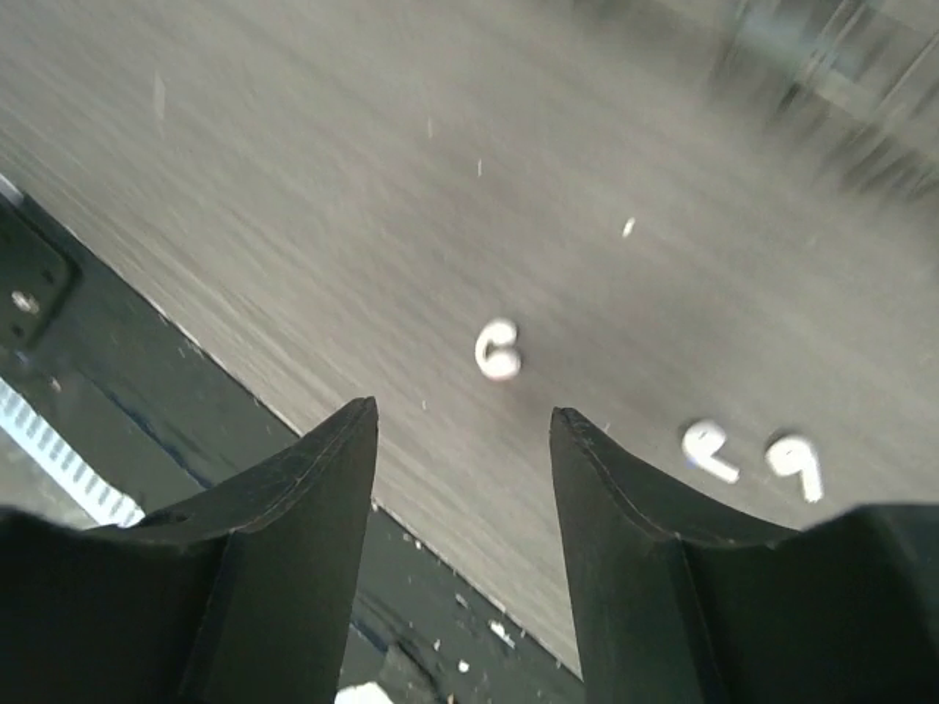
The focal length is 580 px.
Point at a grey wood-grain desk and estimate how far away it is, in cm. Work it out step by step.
Location: (294, 176)
Edges: (327, 414), (641, 51)
Span in the image = √((641 − 327)² + (414 − 51)²) = 480 px
Actual span ≈ 24.1 cm
Depth = focal length × actual span / span in the image = 580 × 24.1 / 480 = 29.1 cm
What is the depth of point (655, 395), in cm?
27.3
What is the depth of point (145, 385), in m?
0.33
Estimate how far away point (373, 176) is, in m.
0.30
